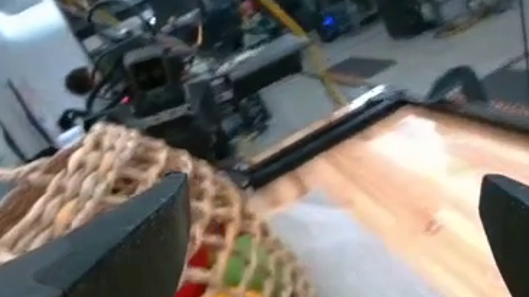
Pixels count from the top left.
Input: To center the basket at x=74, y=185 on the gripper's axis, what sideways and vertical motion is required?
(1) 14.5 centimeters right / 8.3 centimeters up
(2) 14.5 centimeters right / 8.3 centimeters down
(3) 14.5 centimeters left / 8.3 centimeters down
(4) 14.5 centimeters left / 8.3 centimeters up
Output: 3
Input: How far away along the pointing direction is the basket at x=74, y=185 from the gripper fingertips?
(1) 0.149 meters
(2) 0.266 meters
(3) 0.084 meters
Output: 1
